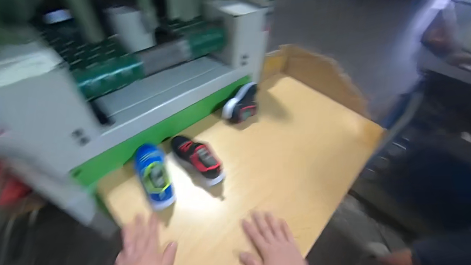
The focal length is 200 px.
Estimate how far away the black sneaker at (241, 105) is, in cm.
69.9
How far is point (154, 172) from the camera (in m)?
0.472
